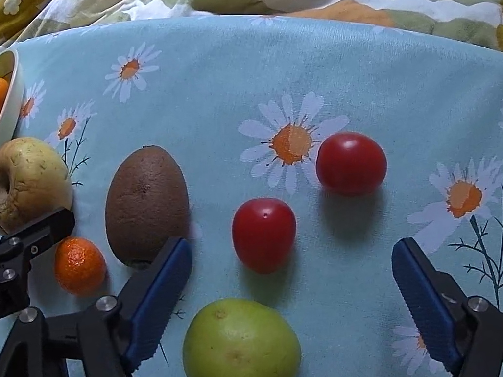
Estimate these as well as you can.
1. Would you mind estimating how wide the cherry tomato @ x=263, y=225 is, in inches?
1.1
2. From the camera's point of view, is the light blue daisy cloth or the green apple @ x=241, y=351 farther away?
light blue daisy cloth
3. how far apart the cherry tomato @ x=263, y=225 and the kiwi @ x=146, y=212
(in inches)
2.2
